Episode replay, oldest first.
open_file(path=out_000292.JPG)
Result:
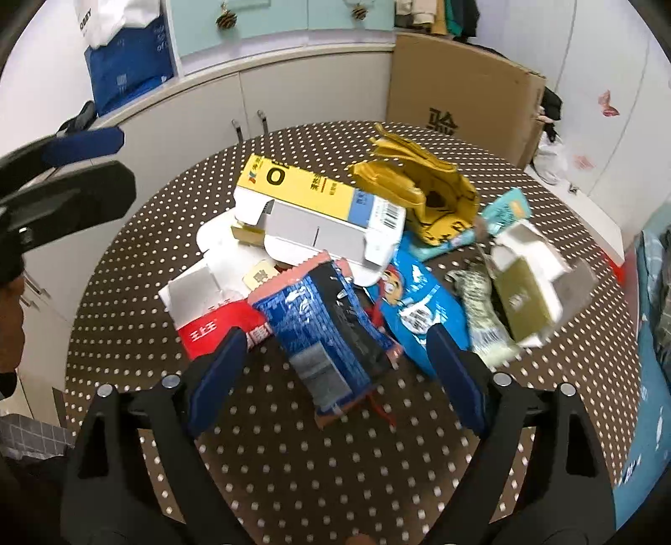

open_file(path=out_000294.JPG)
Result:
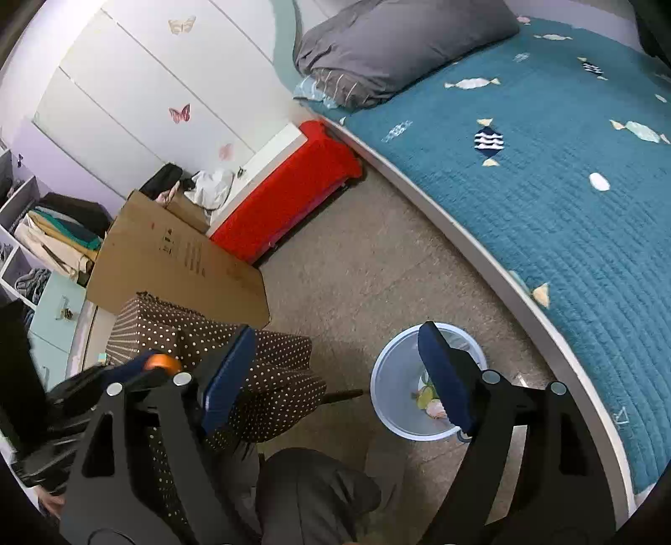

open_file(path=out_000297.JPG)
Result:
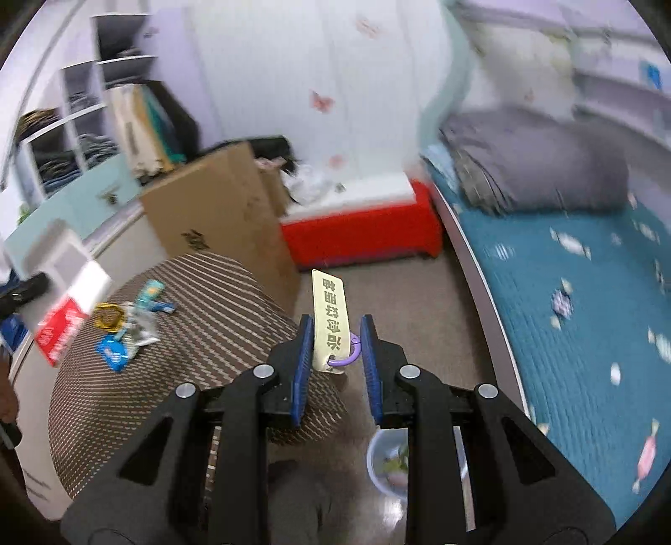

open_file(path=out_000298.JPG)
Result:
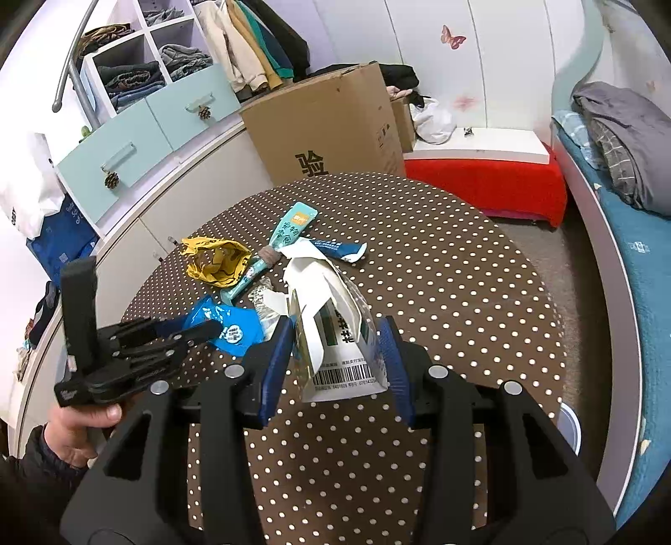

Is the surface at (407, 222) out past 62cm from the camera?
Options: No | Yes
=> No
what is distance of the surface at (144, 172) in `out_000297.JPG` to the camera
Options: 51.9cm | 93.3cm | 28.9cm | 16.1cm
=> 93.3cm
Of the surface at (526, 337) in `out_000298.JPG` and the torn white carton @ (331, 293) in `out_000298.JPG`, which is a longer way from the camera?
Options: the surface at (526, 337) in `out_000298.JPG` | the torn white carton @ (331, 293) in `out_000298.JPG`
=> the surface at (526, 337) in `out_000298.JPG`
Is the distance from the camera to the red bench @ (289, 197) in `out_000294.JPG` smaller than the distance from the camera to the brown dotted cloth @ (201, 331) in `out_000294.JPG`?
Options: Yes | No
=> No
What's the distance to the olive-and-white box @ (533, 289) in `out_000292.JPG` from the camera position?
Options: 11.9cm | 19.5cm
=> 11.9cm
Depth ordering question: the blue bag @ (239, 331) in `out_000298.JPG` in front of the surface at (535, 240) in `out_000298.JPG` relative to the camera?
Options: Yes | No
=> Yes
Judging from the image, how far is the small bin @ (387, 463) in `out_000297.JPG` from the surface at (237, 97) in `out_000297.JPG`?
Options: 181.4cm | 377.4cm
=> 181.4cm
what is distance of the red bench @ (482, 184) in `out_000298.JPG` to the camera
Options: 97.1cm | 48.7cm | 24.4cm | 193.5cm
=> 97.1cm
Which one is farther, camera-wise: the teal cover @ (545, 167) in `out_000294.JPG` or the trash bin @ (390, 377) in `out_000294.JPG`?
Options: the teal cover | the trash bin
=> the trash bin
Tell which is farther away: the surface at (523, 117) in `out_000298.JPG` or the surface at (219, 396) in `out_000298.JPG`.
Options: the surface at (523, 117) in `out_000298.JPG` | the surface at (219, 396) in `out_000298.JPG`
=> the surface at (523, 117) in `out_000298.JPG`
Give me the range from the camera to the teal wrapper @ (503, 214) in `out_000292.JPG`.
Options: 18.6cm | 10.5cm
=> 18.6cm
